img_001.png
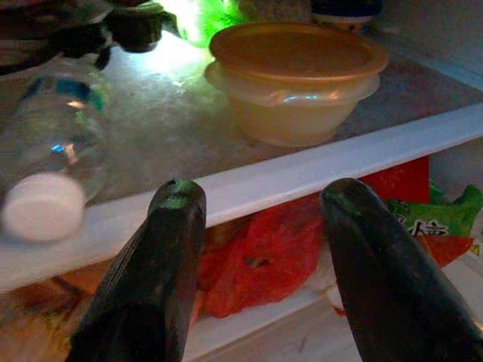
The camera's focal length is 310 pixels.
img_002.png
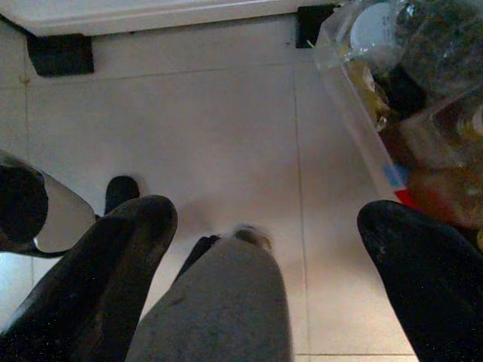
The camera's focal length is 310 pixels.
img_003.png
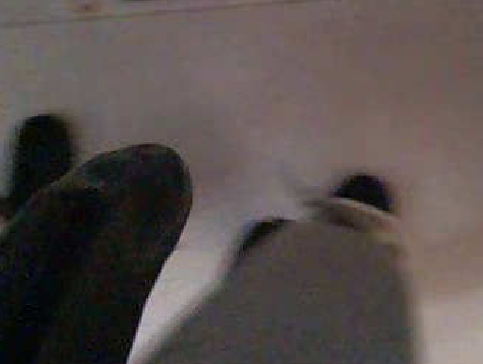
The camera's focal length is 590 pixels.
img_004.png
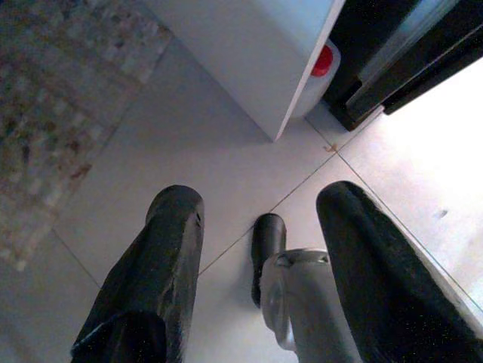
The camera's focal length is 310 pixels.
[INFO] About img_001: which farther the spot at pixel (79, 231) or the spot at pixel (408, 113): the spot at pixel (408, 113)
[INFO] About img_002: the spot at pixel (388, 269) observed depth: 3 inches
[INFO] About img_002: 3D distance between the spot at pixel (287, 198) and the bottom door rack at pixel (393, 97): 10 inches
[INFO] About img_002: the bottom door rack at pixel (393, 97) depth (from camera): 15 inches
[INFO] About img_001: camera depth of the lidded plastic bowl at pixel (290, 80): 8 inches
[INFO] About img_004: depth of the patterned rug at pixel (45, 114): 26 inches
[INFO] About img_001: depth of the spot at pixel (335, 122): 9 inches
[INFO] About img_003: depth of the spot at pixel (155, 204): 4 inches
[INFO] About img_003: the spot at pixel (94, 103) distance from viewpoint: 25 inches
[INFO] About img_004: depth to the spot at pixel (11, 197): 26 inches
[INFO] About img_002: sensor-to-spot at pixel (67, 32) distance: 23 inches
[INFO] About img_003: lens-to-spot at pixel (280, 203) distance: 24 inches
